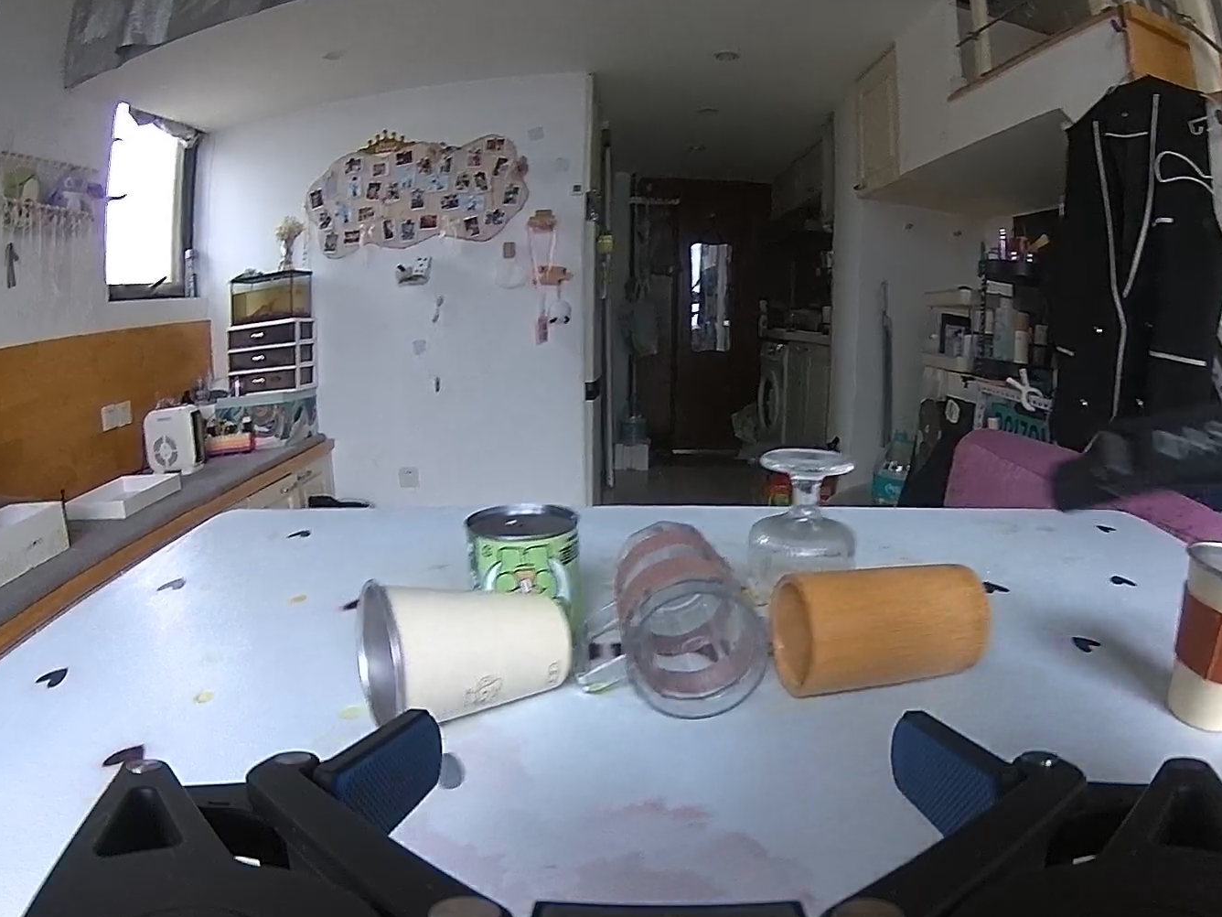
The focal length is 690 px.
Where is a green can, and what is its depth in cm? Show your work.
Location: (523, 549)
Endpoints: (471, 578), (579, 570)
Size in pixels = √((579 − 471)² + (578 − 570)²) = 108 px
Actual size ≈ 6.6 cm
Depth = focal length × actual size / size in pixels = 690 × 6.6 / 108 = 42.2 cm
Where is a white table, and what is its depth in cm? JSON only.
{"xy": [209, 621], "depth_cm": 43.0}
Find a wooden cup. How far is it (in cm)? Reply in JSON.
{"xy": [878, 629], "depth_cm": 34.6}
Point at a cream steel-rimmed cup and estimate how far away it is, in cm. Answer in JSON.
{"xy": [466, 653], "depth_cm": 31.3}
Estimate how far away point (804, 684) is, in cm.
35.3
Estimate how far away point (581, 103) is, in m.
2.09
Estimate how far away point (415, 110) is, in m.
2.05
